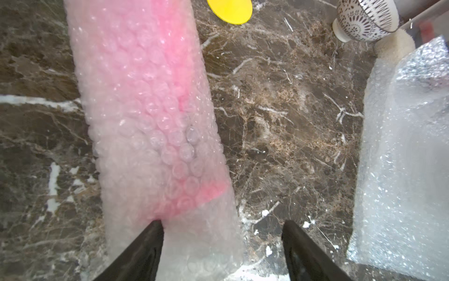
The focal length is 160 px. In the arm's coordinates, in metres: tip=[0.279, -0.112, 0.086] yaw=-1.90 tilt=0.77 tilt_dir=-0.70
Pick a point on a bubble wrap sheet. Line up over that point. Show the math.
Bubble wrap sheet: pixel (400, 240)
Where the gripper would land: (198, 208)
Error right in the image ≈ 0.301 m
Error up in the image ≈ -0.055 m
Image right, in the arm's axes = (cos(yaw), sin(yaw)) = (cos(-1.90), sin(-1.90)) = (-0.323, -0.946)
Image up, in the arm's axes = (-sin(yaw), cos(yaw)) = (0.946, -0.323)
Move = error right × image right + error up × image up = 0.301 × (-0.323, -0.946) + (-0.055) × (0.946, -0.323) = (-0.149, -0.267) m
Goal = tip + move = (0.279, -0.112) + (-0.149, -0.267) = (0.130, -0.379) m
Distance to move = √((-0.149)² + (-0.267)²) = 0.306 m
Already lined up (within 0.02 m)? 0.306 ≥ 0.02, so no
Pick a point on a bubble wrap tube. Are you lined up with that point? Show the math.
Bubble wrap tube: pixel (141, 71)
Where the gripper would land: (198, 208)
Error right in the image ≈ -0.058 m
Error up in the image ≈ 0.099 m
Image right, in the arm's axes = (cos(yaw), sin(yaw)) = (cos(-1.90), sin(-1.90)) = (-0.323, -0.946)
Image up, in the arm's axes = (-sin(yaw), cos(yaw)) = (0.946, -0.323)
Move = error right × image right + error up × image up = -0.058 × (-0.323, -0.946) + 0.099 × (0.946, -0.323) = (0.112, 0.023) m
Goal = tip + move = (0.279, -0.112) + (0.112, 0.023) = (0.391, -0.089) m
Distance to move = √(0.112² + 0.023²) = 0.114 m
Lined up (within 0.02 m)? 0.114 ≥ 0.02, so no
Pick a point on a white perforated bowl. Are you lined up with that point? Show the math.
White perforated bowl: pixel (367, 20)
Where the gripper would land: (198, 208)
Error right in the image ≈ 0.241 m
Error up in the image ≈ 0.251 m
Image right, in the arm's axes = (cos(yaw), sin(yaw)) = (cos(-1.90), sin(-1.90)) = (-0.323, -0.946)
Image up, in the arm's axes = (-sin(yaw), cos(yaw)) = (0.946, -0.323)
Move = error right × image right + error up × image up = 0.241 × (-0.323, -0.946) + 0.251 × (0.946, -0.323) = (0.160, -0.309) m
Goal = tip + move = (0.279, -0.112) + (0.160, -0.309) = (0.439, -0.421) m
Distance to move = √(0.160² + (-0.309)²) = 0.348 m
Lined up (within 0.02 m)? 0.348 ≥ 0.02, so no
